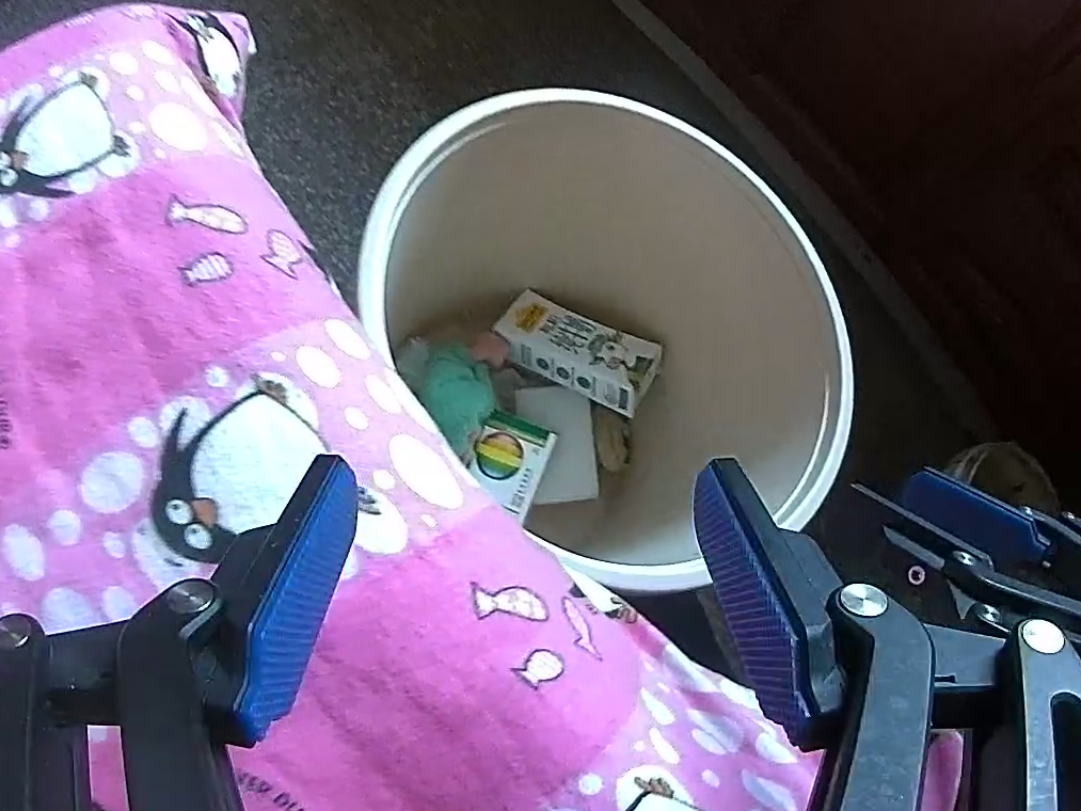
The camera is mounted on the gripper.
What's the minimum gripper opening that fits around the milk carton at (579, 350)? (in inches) It's about 2.2 in across.
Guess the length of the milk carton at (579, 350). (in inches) I'd guess 4.9 in.
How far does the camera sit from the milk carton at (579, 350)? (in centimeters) It's roughly 48.2 cm from the lens.
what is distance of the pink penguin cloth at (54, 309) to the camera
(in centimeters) It's 15.5 cm away.
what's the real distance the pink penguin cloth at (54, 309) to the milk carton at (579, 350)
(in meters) Approximately 0.372 m.
